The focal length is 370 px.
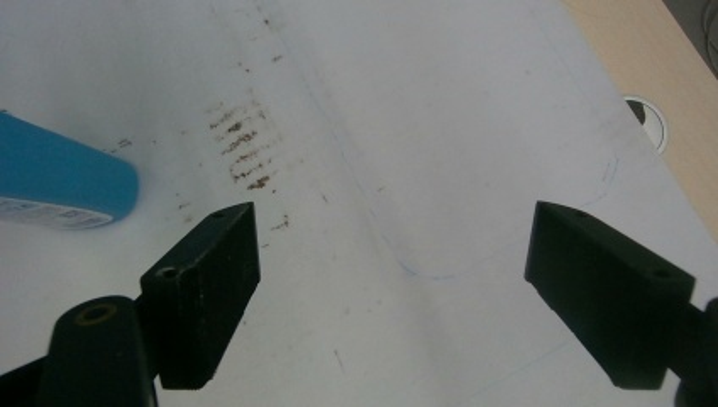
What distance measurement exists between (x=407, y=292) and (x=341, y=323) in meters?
0.048

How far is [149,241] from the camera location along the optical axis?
0.252m

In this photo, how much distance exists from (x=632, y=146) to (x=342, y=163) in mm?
213

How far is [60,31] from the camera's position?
0.910ft

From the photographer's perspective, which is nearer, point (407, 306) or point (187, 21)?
point (407, 306)

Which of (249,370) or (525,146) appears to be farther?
(525,146)

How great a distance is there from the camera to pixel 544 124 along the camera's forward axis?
0.268 metres

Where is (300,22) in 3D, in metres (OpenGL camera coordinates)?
(-0.044, 0.136, -0.278)

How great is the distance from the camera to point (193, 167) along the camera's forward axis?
0.853 ft

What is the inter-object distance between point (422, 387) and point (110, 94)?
0.988 feet

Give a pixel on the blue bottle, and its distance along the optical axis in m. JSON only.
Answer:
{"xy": [65, 182], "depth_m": 0.192}

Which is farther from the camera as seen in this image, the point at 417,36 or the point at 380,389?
the point at 417,36

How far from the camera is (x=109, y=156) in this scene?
9.15 inches

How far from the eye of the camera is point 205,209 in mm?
255

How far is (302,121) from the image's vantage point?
0.265 m

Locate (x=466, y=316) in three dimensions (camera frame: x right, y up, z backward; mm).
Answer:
(72, -75, -244)

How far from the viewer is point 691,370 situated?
0.062 meters
